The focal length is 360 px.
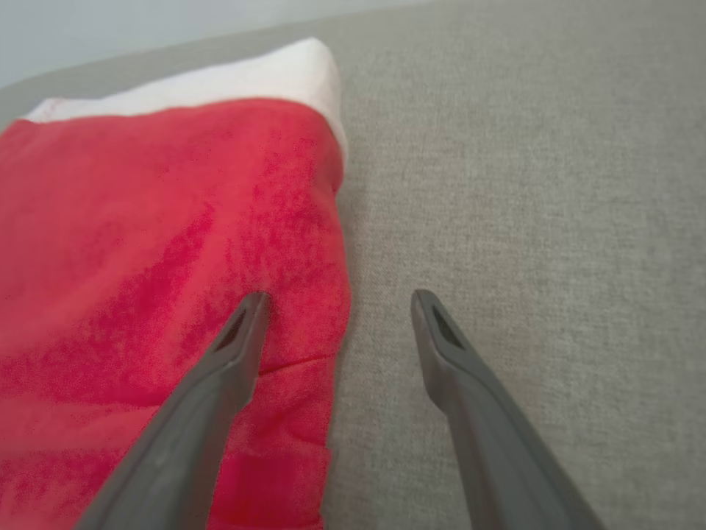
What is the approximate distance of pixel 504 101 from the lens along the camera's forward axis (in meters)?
0.171

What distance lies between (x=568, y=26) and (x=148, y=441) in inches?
10.13

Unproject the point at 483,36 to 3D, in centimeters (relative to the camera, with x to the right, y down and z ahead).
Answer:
(7.5, -13.1, 21.5)

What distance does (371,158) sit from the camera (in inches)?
6.84

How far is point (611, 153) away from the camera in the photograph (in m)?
0.136

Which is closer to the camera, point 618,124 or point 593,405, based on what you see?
point 593,405

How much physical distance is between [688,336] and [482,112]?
121mm

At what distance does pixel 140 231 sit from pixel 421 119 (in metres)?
0.135

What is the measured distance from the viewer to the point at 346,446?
0.106m

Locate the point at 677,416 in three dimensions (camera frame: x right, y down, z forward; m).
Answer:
(0.084, 0.039, 0.087)

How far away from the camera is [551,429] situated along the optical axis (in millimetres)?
94

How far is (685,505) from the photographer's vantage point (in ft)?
0.255

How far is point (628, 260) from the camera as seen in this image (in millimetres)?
112

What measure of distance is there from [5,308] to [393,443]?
14.0 centimetres

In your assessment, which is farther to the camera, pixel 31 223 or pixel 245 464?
pixel 31 223

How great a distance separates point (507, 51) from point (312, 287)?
0.175 meters

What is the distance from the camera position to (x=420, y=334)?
0.098 meters

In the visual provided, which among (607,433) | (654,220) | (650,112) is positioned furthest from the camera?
(650,112)

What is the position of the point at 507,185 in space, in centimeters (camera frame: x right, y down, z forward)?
(5.9, -3.0, 14.1)

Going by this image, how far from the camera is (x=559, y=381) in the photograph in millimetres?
100

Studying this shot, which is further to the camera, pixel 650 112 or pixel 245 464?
pixel 650 112

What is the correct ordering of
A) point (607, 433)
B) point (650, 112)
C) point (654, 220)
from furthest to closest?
point (650, 112), point (654, 220), point (607, 433)

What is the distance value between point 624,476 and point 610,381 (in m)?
0.024
